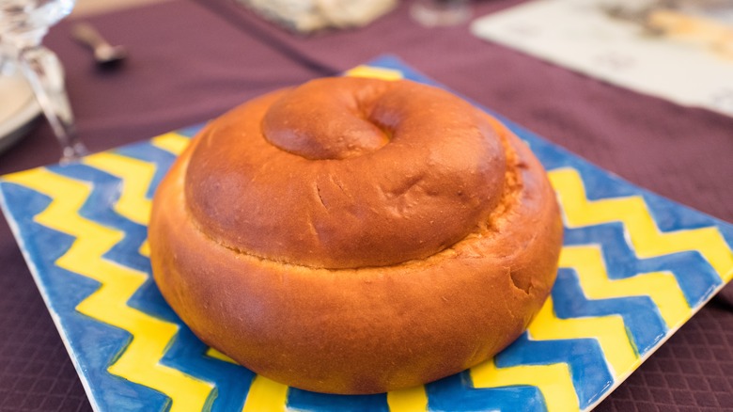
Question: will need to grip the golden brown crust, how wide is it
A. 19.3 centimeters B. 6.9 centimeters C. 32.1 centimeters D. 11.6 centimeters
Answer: A

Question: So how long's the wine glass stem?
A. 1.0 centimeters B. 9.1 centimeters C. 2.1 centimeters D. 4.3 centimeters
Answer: B

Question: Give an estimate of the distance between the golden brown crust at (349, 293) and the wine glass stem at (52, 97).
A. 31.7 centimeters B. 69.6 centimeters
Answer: A

